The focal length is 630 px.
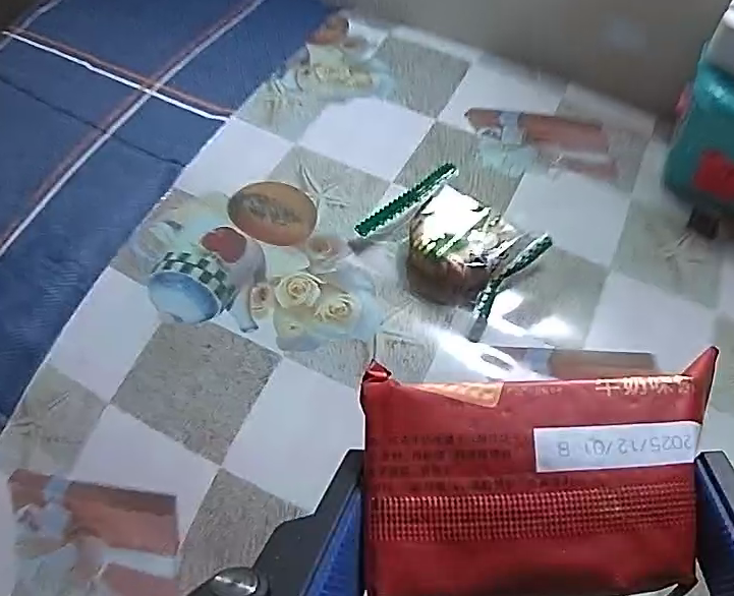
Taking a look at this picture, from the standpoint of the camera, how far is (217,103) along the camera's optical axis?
393 mm

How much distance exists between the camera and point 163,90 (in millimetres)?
403

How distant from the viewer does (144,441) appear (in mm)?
275

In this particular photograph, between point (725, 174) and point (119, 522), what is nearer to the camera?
point (119, 522)

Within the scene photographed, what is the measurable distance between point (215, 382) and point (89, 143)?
0.199 meters

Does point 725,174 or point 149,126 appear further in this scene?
point 149,126

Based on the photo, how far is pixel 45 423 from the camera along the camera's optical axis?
0.914 feet

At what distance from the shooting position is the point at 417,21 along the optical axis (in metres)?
0.433

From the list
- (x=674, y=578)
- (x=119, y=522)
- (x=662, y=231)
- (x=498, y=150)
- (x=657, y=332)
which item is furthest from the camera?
(x=498, y=150)

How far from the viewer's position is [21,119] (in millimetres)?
395

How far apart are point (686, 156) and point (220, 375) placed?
11.38 inches

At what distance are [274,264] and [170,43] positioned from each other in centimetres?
22.9

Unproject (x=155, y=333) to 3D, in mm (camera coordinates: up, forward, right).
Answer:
(-17, 305, -109)

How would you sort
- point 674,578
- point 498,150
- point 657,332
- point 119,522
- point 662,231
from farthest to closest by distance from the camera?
point 498,150 > point 662,231 > point 657,332 > point 119,522 > point 674,578

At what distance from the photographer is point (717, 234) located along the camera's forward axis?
13.38 inches

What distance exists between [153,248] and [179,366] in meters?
0.074

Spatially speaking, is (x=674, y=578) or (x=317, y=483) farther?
(x=317, y=483)

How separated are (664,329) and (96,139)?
1.209ft

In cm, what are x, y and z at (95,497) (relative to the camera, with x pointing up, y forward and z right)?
(-8.8, 26.0, -13.0)

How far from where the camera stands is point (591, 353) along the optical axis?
0.298 m

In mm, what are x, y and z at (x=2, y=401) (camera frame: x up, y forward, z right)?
(-51, 284, -194)

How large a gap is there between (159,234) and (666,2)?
0.335 meters

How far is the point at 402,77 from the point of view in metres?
0.406
